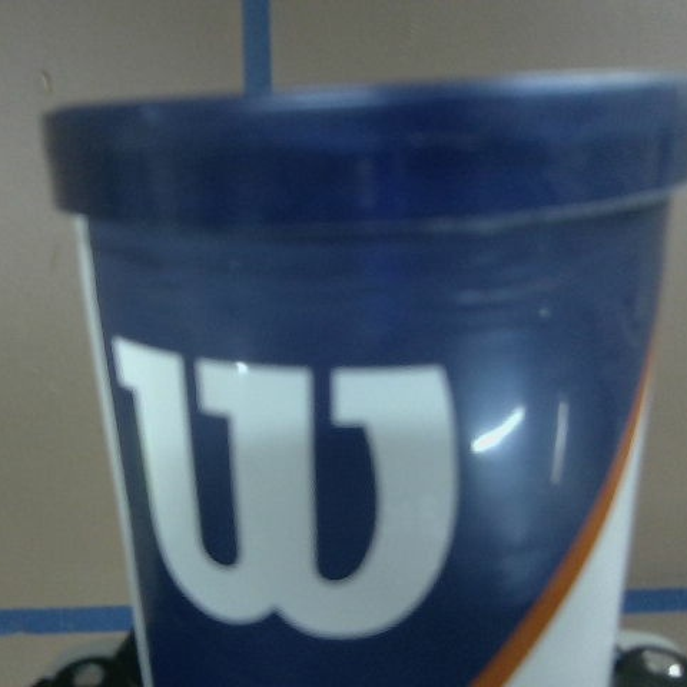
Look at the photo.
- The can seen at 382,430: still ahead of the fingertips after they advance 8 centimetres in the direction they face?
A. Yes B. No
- B
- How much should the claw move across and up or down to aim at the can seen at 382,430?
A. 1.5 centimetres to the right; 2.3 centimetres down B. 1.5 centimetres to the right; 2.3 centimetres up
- B
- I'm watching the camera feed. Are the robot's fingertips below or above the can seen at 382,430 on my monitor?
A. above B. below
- B
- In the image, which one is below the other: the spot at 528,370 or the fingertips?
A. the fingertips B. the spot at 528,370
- A
